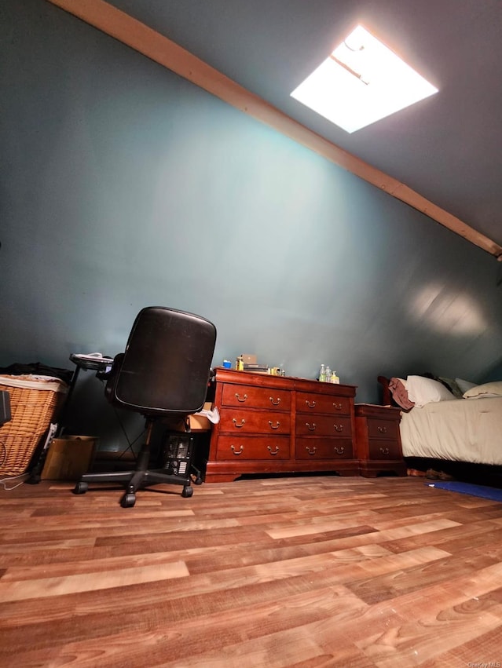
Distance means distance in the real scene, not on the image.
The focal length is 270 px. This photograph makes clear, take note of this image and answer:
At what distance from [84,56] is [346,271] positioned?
8.51ft

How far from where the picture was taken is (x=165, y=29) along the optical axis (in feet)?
5.35

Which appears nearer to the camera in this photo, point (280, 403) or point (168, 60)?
point (168, 60)

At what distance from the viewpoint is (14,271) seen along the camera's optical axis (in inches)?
78.4

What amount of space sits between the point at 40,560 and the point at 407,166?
336 centimetres

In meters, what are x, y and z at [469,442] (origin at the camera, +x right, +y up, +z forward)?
(2.12, -1.05, 2.64)

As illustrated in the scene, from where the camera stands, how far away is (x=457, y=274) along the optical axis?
3.51m

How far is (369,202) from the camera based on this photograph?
263 centimetres

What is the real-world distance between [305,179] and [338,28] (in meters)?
0.89

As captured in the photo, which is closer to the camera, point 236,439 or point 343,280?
point 236,439

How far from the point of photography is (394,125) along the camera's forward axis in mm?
2044

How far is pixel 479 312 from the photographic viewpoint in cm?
406

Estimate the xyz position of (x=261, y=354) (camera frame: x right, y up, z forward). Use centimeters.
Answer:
(12, -23, 305)

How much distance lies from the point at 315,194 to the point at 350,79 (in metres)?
0.76

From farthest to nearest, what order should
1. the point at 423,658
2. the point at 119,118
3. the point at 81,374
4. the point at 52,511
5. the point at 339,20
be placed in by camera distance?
the point at 81,374 > the point at 119,118 > the point at 339,20 > the point at 52,511 > the point at 423,658

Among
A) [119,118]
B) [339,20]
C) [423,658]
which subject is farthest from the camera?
[119,118]

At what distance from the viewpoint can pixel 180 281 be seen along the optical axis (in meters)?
2.47

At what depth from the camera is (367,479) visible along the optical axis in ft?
8.57

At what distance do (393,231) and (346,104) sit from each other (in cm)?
136

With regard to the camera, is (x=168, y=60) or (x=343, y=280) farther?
(x=343, y=280)

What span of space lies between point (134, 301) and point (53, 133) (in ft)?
4.02

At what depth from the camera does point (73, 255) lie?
2.08 meters

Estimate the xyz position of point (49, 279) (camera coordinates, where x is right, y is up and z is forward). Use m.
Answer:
(-1.54, 0.42, 2.08)
